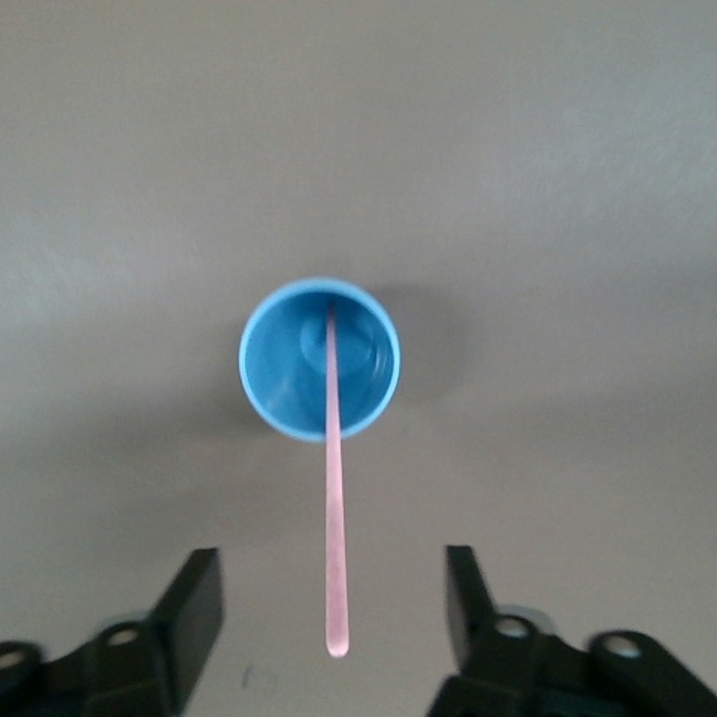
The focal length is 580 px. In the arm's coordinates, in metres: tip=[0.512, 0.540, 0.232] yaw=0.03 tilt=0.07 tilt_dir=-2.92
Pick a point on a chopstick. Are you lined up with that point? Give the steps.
Chopstick: at (335, 507)
Spot straight below the gripper: (374, 405)
Offset right in the image: about -0.006 m
Offset up in the image: about -0.005 m
Image right, in the arm's axes = (cos(yaw), sin(yaw)) = (cos(0.03), sin(0.03)) = (1.000, 0.030)
Image up, in the arm's axes = (-sin(yaw), cos(yaw)) = (-0.030, 1.000)
Move = offset right * image right + offset up * image up = -0.006 * (1.000, 0.030) + (-0.005) * (-0.030, 1.000) = (-0.006, -0.005) m
New position = tip + move = (0.512, 0.540) + (-0.006, -0.005) = (0.506, 0.535) m
Distance to move = sqrt((-0.006)^2 + (-0.005)^2) = 0.008 m
Lined up (within 0.02 m)? 0.008 < 0.02, so yes
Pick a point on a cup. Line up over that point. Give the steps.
Cup: at (280, 366)
Spot straight below the gripper: (374, 405)
Offset right in the image: about -0.052 m
Offset up in the image: about 0.034 m
Image right, in the arm's axes = (cos(yaw), sin(yaw)) = (cos(0.03), sin(0.03)) = (1.000, 0.030)
Image up, in the arm's axes = (-sin(yaw), cos(yaw)) = (-0.030, 1.000)
Move = offset right * image right + offset up * image up = -0.052 * (1.000, 0.030) + 0.034 * (-0.030, 1.000) = (-0.053, 0.032) m
New position = tip + move = (0.512, 0.540) + (-0.053, 0.032) = (0.459, 0.572) m
Distance to move = sqrt((-0.053)^2 + 0.032^2) = 0.062 m
Lined up before the move (within 0.02 m)? 0.062 >= 0.02, so no
